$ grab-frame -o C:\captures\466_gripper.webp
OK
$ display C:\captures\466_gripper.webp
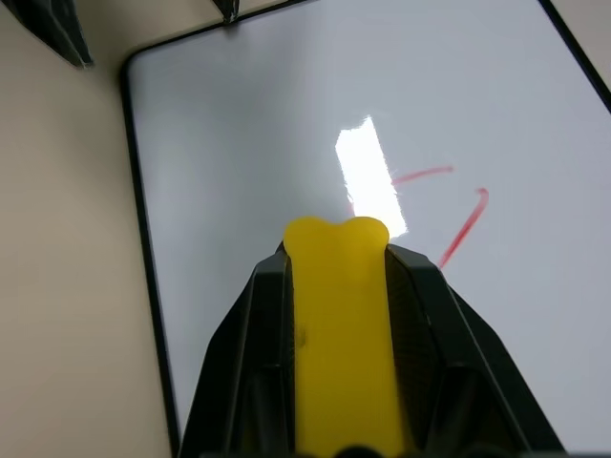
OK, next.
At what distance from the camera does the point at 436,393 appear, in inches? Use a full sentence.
The point at 436,393 is at a depth of 2.5 inches.
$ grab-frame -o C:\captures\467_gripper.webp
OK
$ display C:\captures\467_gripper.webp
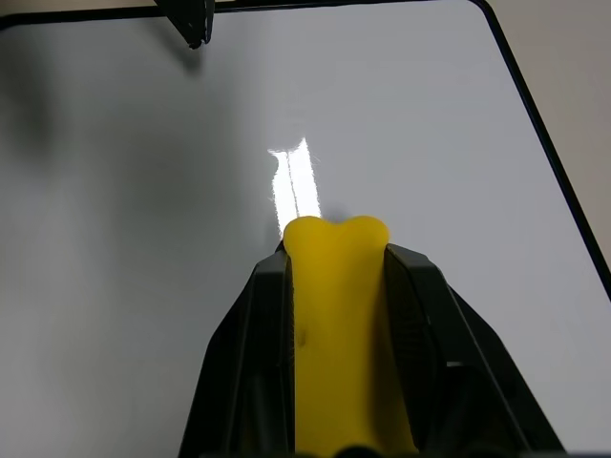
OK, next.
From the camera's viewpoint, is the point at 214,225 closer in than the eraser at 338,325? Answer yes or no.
No
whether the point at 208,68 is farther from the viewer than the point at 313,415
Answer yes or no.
Yes
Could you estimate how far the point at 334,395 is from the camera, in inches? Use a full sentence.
Relative to the camera, the point at 334,395 sits at a depth of 3.3 inches.
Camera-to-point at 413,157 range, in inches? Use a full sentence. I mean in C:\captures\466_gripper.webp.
The point at 413,157 has a depth from the camera of 6.4 inches.
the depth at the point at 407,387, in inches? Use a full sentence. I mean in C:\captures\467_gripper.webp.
The distance from the camera to the point at 407,387 is 2.9 inches.
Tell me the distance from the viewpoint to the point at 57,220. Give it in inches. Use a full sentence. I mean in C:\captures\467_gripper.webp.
From where the picture was taken, the point at 57,220 is about 4.5 inches away.
